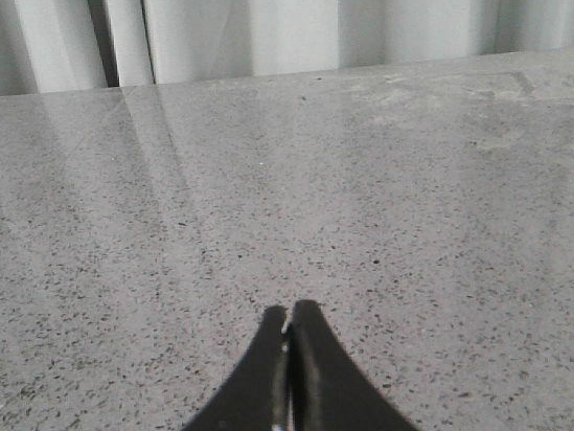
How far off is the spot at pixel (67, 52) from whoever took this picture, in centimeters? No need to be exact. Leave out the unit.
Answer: 62
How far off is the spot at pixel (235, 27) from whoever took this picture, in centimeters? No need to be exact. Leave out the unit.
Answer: 62
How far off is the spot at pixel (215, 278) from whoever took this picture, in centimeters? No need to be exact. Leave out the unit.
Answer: 27
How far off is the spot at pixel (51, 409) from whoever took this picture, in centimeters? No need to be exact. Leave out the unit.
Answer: 21
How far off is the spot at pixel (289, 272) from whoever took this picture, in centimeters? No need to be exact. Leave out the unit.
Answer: 27
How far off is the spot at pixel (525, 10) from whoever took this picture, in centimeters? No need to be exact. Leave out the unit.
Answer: 62
